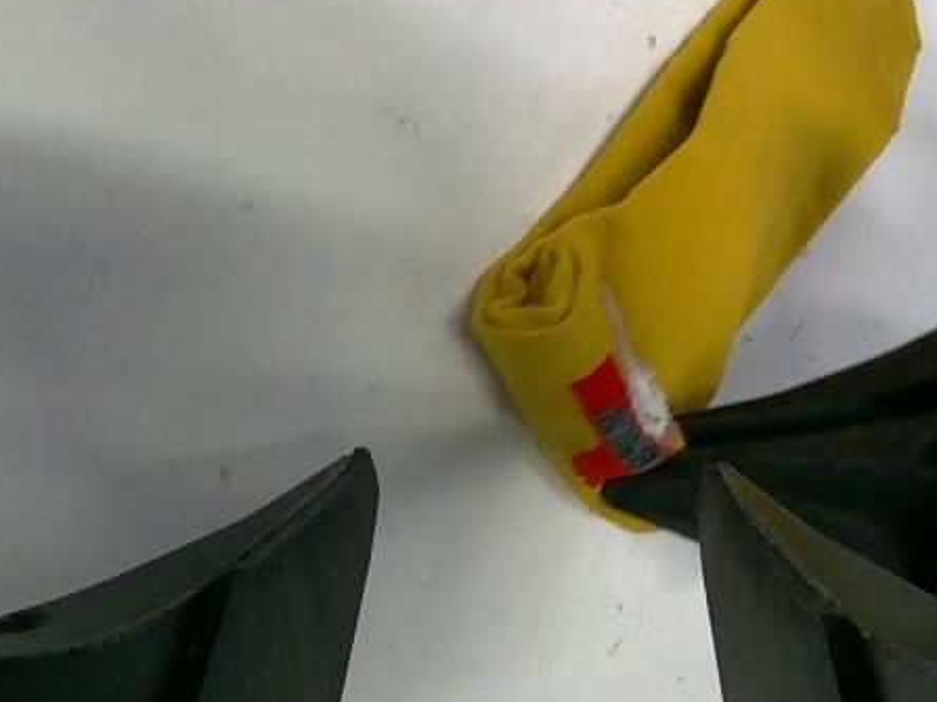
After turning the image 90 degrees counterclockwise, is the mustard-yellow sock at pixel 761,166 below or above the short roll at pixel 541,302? Above
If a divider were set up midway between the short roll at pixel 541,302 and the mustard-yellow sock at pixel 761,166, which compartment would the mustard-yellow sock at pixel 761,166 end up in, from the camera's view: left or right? Right
